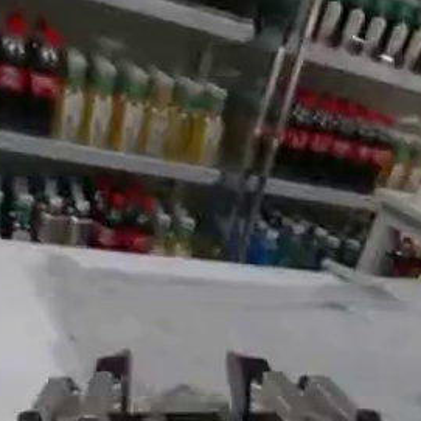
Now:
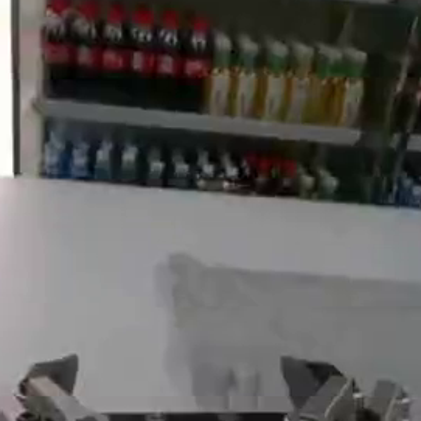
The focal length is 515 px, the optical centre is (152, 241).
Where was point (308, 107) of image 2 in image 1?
[167, 141]
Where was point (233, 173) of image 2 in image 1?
[84, 207]
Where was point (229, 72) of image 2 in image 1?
[83, 94]
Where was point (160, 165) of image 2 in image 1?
[0, 194]
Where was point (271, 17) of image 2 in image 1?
[129, 42]
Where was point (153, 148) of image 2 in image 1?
out of view
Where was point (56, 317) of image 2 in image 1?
out of view
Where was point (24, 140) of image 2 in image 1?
out of view
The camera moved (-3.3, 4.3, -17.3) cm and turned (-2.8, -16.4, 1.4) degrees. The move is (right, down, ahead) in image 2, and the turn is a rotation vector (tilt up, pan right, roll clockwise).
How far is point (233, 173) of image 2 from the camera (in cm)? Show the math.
Match in image 1: (84, 207)
Lens distortion: small
With the camera's turn undone = (84, 207) rotated by (2.8, 16.4, -1.4) degrees = (231, 181)
Disparity in y = 181 − 173 = 8 px, too small to triangulate
Depth by eye ≈ 143.4 cm
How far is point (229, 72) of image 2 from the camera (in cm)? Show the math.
Match in image 1: (83, 94)
Lens distortion: small
With the camera's turn undone = (83, 94) rotated by (2.8, 16.4, -1.4) degrees = (228, 66)
Disparity in y = 66 − 72 = -6 px, too small to triangulate
Depth by eye ≈ 133.5 cm
